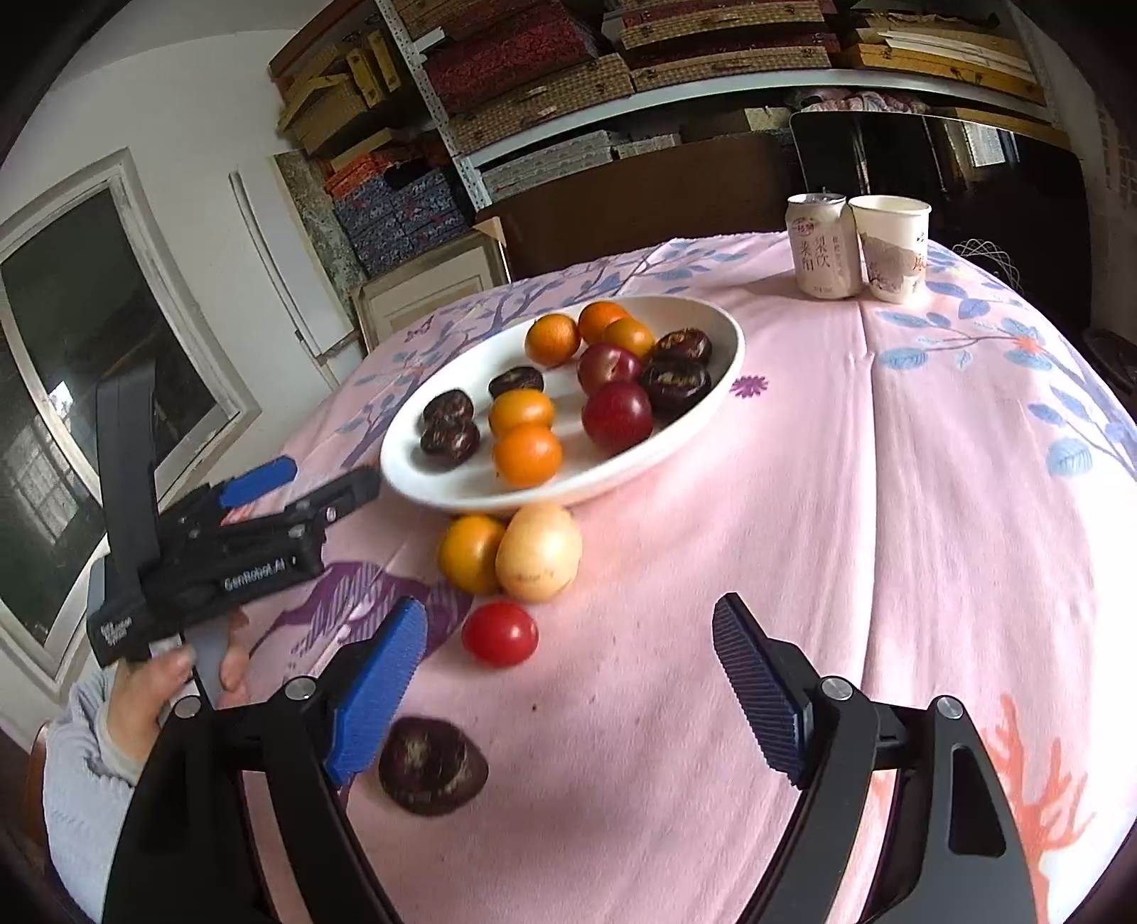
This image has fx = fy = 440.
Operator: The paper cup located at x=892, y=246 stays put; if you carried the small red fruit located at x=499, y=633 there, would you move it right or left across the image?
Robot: right
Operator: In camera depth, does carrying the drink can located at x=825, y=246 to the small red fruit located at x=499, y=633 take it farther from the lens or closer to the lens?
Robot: closer
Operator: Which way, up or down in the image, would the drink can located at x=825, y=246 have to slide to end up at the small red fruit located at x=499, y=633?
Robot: down
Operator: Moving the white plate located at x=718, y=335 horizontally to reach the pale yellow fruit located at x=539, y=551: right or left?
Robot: left
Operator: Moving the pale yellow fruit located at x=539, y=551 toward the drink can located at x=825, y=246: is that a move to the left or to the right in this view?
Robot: right
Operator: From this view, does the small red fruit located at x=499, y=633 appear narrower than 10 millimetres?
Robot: No
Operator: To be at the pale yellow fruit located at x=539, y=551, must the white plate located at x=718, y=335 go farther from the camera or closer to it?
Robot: closer
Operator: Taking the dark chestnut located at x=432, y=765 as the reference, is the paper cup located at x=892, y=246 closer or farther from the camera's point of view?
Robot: farther
